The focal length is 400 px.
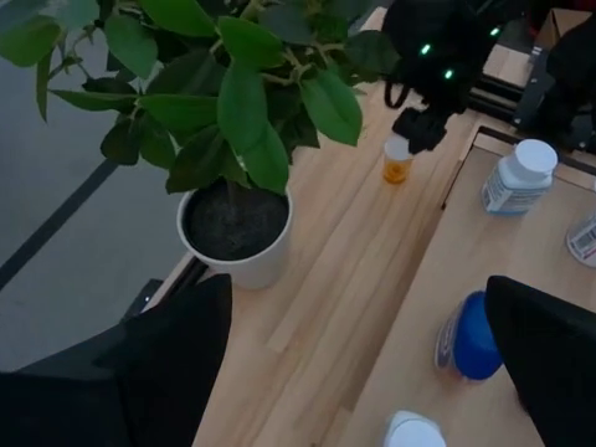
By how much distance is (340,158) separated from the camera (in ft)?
2.165

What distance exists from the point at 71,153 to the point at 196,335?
6.617ft

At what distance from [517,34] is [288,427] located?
7.168 feet

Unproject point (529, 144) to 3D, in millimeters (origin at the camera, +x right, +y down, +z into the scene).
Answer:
(222, -76, 367)

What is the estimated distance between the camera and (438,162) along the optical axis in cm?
64.3

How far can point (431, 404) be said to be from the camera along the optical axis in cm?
34.1

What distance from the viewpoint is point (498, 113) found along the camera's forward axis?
0.671 metres

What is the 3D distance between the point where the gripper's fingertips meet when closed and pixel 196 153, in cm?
13.4

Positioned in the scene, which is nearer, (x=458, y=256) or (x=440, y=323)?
(x=440, y=323)

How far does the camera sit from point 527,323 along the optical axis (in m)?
0.085

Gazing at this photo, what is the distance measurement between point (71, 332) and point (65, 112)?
3.484 ft

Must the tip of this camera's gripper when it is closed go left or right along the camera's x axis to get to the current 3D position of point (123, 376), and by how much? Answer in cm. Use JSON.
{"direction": "left", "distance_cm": 4.4}

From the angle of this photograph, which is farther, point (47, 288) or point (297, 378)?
point (47, 288)

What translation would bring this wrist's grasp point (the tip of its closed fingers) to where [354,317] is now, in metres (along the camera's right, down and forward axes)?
(0.057, 0.105, 0.425)

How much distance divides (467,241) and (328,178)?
0.917ft

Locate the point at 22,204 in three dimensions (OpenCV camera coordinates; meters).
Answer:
(-1.117, -0.078, 1.723)

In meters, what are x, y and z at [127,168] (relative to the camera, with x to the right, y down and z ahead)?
(-0.718, -0.234, 1.763)

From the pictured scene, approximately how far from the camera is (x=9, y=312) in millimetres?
1501

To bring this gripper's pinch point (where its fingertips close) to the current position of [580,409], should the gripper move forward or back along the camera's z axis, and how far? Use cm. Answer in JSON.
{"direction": "back", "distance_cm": 3.8}

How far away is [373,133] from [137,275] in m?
1.165

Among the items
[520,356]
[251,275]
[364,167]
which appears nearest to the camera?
[520,356]

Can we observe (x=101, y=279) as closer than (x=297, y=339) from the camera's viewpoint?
No

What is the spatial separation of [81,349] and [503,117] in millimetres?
747

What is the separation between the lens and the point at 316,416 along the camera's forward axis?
18.92 inches

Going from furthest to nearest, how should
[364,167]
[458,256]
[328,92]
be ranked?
[364,167]
[458,256]
[328,92]

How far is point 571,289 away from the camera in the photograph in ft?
1.243

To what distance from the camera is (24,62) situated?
0.787 feet
